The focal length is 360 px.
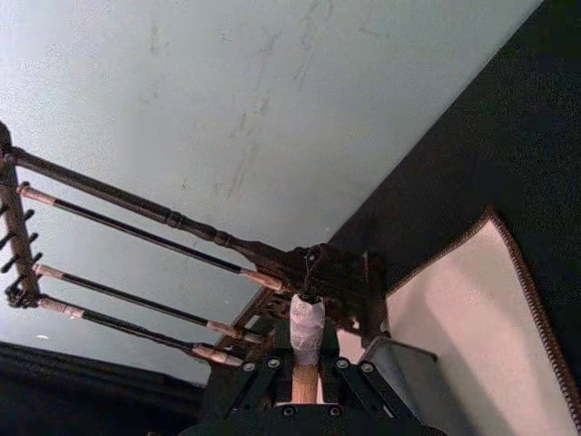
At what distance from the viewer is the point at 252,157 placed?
436 millimetres

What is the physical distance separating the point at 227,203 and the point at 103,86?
0.20 m

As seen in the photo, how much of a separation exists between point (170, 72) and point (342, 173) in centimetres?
22.4

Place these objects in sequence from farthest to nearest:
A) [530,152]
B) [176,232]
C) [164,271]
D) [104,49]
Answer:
1. [164,271]
2. [176,232]
3. [104,49]
4. [530,152]

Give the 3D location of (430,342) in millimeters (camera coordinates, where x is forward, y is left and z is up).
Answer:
(260, -104, -91)

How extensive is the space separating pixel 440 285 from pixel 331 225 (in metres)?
0.25

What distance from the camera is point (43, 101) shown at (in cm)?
40.6

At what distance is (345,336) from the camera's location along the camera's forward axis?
37.5 centimetres

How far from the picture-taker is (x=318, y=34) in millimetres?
325

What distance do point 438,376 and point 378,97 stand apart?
262 mm

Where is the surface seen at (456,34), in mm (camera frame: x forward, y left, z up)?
(312, -148, 162)

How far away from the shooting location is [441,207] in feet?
1.02

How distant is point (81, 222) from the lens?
0.57m

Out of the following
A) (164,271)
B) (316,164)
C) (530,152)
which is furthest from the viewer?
(164,271)

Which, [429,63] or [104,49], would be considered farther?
[104,49]

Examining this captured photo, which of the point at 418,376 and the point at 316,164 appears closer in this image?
the point at 418,376

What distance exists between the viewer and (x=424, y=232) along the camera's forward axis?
319 millimetres

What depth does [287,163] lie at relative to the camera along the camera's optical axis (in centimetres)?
43.8

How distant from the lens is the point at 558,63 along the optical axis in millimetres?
242

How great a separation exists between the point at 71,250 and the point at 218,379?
469 mm

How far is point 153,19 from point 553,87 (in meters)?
0.33

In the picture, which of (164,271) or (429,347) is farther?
(164,271)

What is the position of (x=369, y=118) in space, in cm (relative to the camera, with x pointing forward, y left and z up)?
(38.1, -8.6, 10.7)
